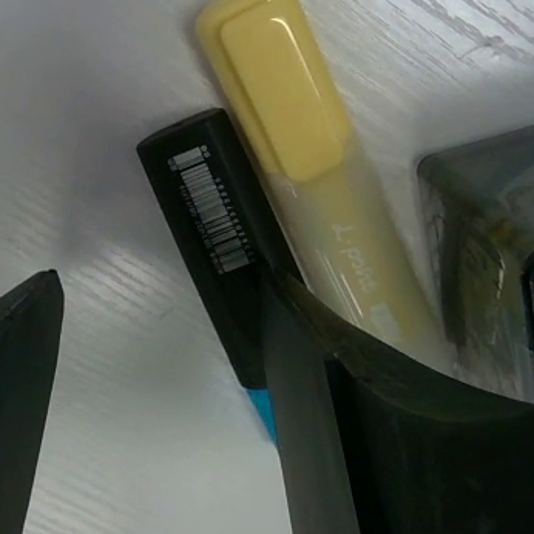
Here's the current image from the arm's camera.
1. If the wrist turned the camera away from the dark grey tray at pixel (486, 244), would it be turning left or right?
A) left
B) right
A) left
2. If you stood in front of the camera looking at it, would the dark grey tray at pixel (486, 244) be on your right?
A) no
B) yes
A) no
